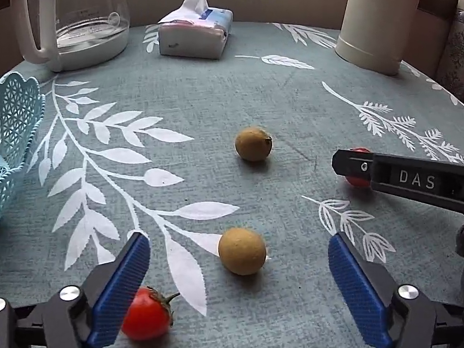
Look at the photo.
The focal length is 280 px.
If air were blown at the small red tomato located at <149, 318> from the photo's middle outward, which way would the small red tomato located at <149, 318> be pushed, right or left? -> left
If you guide a person sharing the camera's view toward the small red tomato located at <149, 318> by clock directions, with 12 straight ahead, is it closer to 3 o'clock or 9 o'clock? -> 9 o'clock
Sorting the yellow-brown round fruit located at <240, 248> and the small red tomato located at <149, 318> by pixel row counted from the top, smallest first, which ends up first in the list: the yellow-brown round fruit located at <240, 248> or the small red tomato located at <149, 318>? -> the yellow-brown round fruit
If a waterline drawn on the image rose steadily from its bottom edge, which of the small red tomato located at <149, 318> or the yellow-brown round fruit located at <240, 248> would it reach last? -> the yellow-brown round fruit
